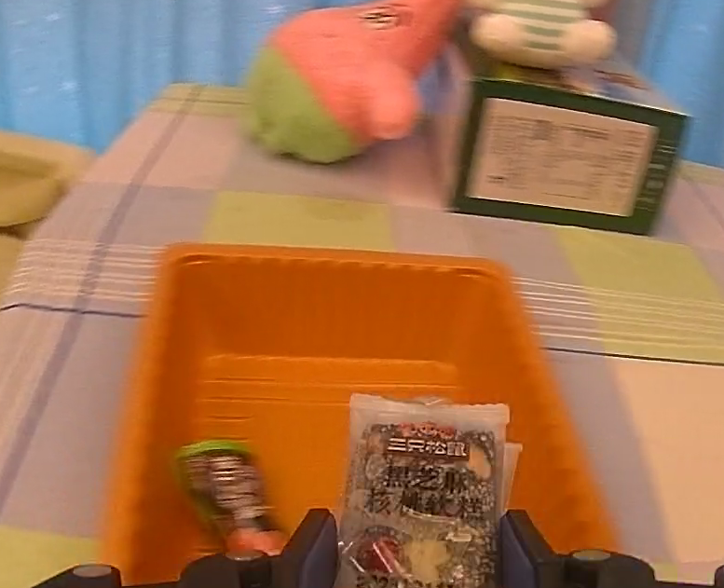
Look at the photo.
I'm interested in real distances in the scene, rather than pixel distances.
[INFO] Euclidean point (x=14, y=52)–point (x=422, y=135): 85.0 cm.
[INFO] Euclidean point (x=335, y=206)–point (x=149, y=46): 63.5 cm.
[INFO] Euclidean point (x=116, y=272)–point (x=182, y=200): 11.1 cm.
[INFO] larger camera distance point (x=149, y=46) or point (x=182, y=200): Point (x=149, y=46).
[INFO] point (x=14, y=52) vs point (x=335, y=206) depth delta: 52.5 cm.
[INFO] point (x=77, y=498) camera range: 33.0 cm.
